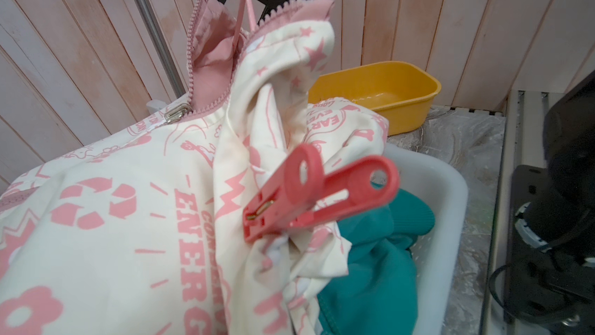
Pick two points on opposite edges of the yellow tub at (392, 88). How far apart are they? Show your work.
Actual size ≈ 18.8 cm
Edges: (334, 72), (428, 110)
Size in the image = √((428 − 334)² + (110 − 72)²) = 101 px
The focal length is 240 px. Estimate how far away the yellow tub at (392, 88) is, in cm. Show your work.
Depth = focal length × actual size / size in the image = 240 × 18.8 / 101 = 44.7 cm
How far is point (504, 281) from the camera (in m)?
0.227
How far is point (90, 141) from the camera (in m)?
0.561
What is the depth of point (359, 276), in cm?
15.5
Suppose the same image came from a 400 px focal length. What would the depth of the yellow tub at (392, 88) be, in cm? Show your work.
Depth = focal length × actual size / size in the image = 400 × 18.8 / 101 = 74.5 cm
